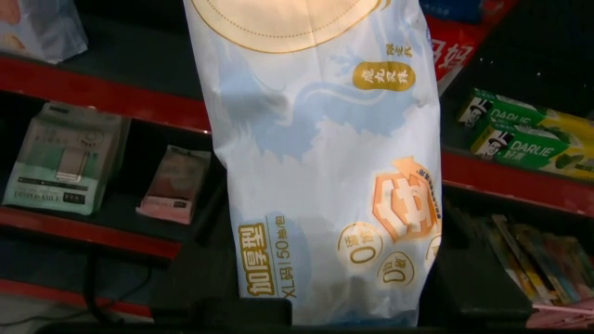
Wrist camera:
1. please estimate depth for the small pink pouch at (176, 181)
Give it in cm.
In camera coordinates, the small pink pouch at (176, 181) has a depth of 76.7 centimeters.
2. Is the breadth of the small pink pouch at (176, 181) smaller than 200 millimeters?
yep
